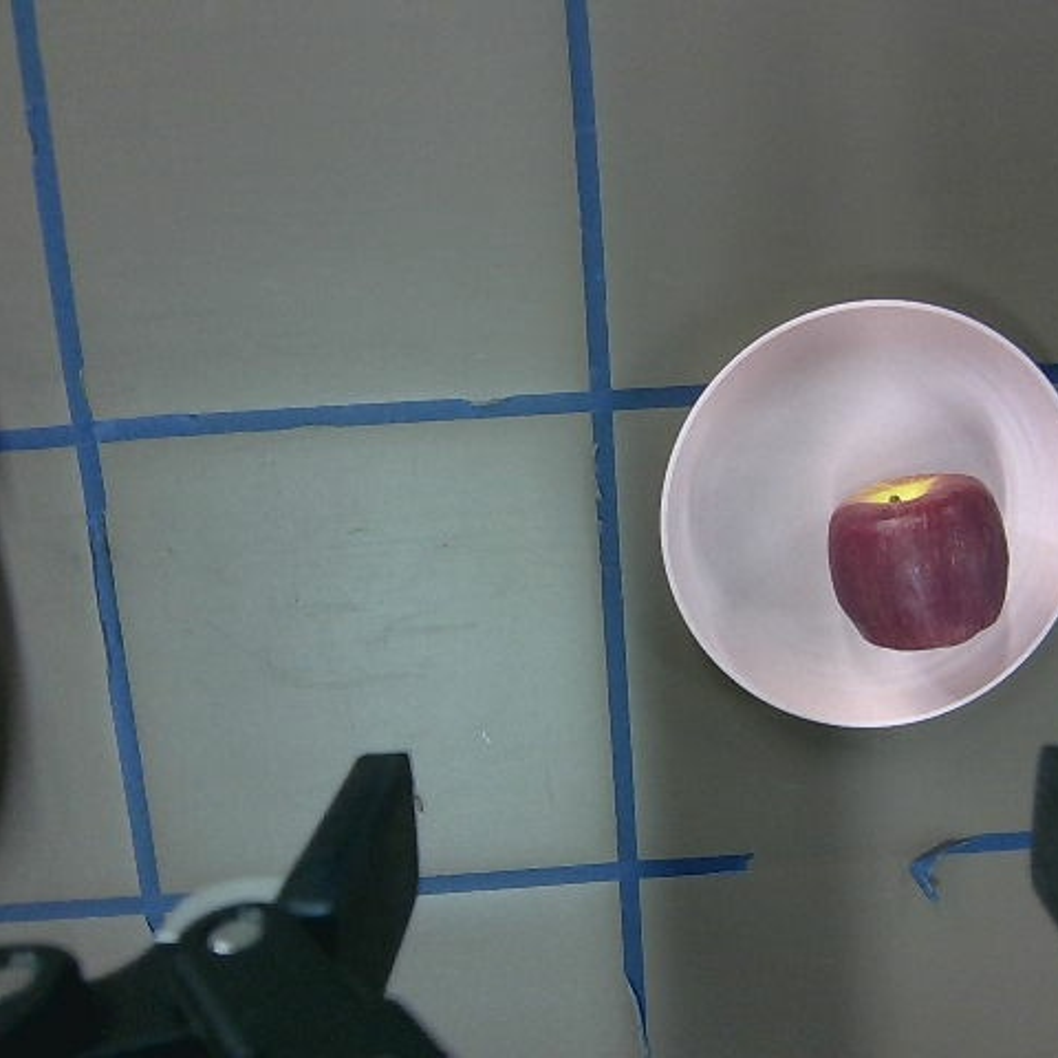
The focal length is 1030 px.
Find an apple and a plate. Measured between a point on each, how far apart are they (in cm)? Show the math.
Apple: at (918, 560), depth ~ 41.9 cm
Plate: at (741, 574), depth ~ 49.0 cm
Difference in the image plane ~ 6.6 cm
Depth difference = 49.0 - 41.9 = 7.1 cm
Total distance = sqrt(difference in the image plane**2 + depth difference**2) = sqrt(6.6**2 + 7.1**2) = 9.7 cm
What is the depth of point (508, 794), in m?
0.512
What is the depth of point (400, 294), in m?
0.468
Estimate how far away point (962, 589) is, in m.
0.421
